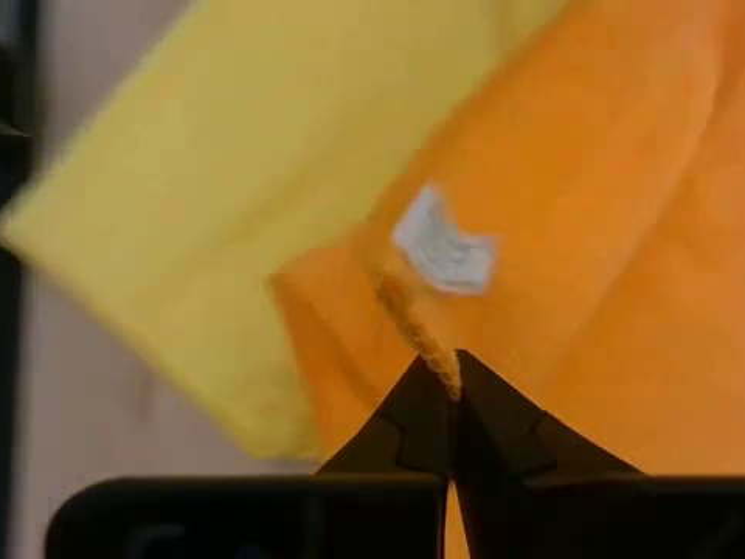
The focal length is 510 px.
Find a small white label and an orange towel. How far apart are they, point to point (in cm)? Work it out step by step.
Small white label: at (450, 255), depth ≈ 19.0 cm
Orange towel: at (668, 160), depth ≈ 20.2 cm
Difference in the image plane ≈ 9.7 cm
Depth difference = 20.2 - 19.0 = 1.2 cm
Distance = sqrt(difference in the image plane^2 + depth difference^2) = sqrt(9.7^2 + 1.2^2) = 9.8 cm
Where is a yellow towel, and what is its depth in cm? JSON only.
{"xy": [244, 148], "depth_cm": 21.9}
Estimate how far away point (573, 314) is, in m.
0.190
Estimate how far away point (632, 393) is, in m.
0.183
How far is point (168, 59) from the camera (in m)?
0.235
